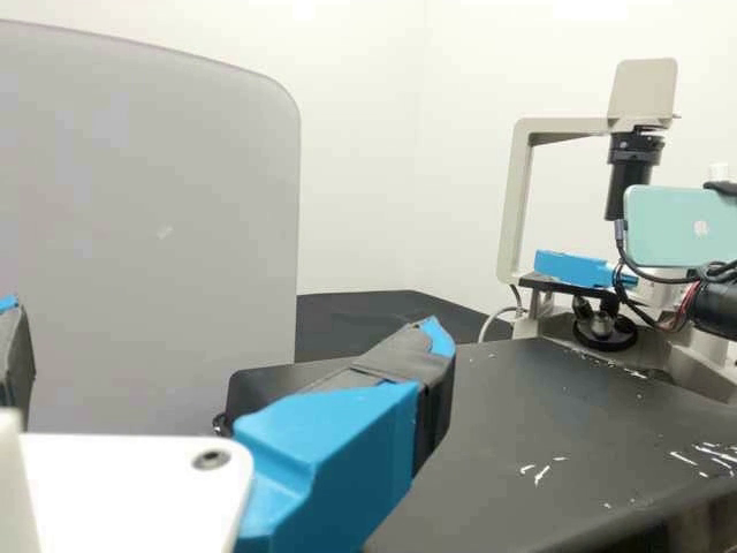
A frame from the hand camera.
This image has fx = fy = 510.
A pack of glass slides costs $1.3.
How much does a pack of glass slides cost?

A pack of glass slides costs $1.3.

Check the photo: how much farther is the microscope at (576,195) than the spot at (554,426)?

Around 27.1 in

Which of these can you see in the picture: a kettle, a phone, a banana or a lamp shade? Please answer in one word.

Phone

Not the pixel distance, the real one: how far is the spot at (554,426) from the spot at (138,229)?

Around 12.8 in

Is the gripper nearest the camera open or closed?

Open

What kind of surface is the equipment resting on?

A scuffed black tabletop

